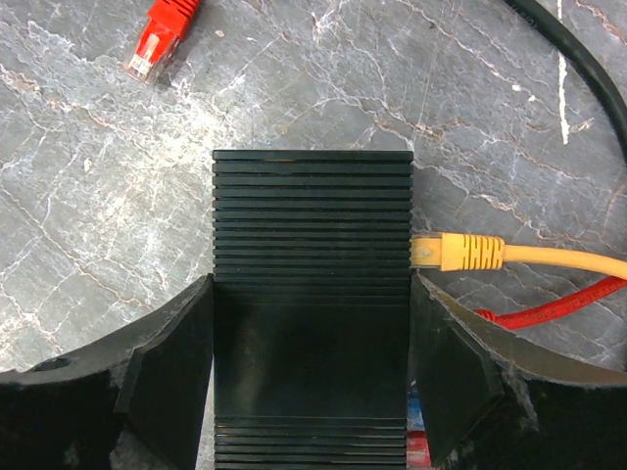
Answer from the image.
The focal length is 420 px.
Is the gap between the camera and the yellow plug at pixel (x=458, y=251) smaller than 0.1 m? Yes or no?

no

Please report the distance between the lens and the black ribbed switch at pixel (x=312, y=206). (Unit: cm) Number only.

13.8

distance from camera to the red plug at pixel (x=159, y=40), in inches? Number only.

6.2

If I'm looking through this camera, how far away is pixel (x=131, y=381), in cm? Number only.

7.3

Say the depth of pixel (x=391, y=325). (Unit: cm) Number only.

14.0

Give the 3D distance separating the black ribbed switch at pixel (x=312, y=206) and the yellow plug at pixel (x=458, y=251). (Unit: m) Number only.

0.054

